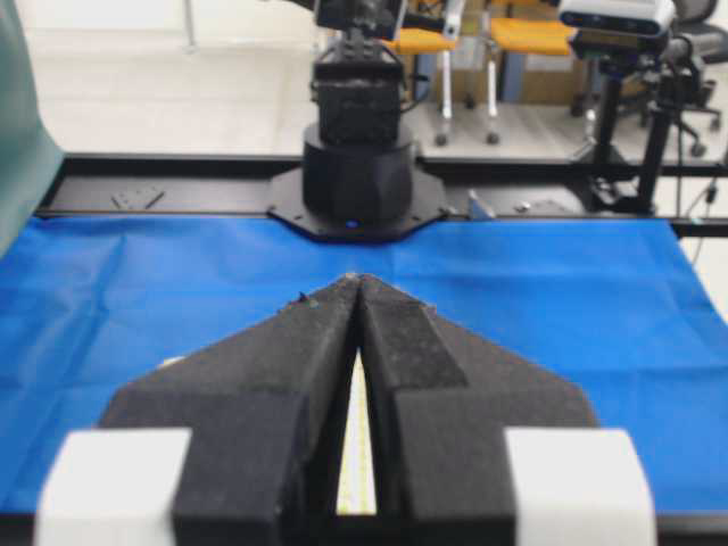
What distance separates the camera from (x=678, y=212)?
2.674 feet

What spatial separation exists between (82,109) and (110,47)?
3.474ft

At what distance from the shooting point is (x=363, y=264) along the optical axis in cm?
73.4

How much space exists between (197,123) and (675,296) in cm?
291.5

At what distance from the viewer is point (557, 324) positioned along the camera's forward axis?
0.129 meters

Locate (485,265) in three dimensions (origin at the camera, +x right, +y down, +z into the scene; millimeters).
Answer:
(135, -3, 729)

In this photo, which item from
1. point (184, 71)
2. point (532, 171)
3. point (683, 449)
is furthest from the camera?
point (184, 71)

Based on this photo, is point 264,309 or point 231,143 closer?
point 264,309

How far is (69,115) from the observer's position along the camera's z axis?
3.387 meters

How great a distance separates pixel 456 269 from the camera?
28.58 inches

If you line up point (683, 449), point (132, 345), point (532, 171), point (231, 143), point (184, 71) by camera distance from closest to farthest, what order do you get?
point (683, 449) → point (132, 345) → point (532, 171) → point (231, 143) → point (184, 71)

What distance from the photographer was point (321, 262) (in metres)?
0.735

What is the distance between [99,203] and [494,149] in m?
2.427

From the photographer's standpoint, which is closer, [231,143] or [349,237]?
[349,237]

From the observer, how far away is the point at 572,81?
3472 mm

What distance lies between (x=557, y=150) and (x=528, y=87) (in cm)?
57.5

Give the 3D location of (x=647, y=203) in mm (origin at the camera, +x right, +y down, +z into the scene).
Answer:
(340, -75, 827)

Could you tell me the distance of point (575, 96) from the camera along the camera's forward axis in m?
3.449

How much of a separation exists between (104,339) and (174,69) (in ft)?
13.748

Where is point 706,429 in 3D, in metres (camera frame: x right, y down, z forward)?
(0.044, 0.020, 0.089)

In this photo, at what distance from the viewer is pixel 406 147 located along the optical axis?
76.1 cm

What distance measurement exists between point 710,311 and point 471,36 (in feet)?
9.400

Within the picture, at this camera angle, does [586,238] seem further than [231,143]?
No
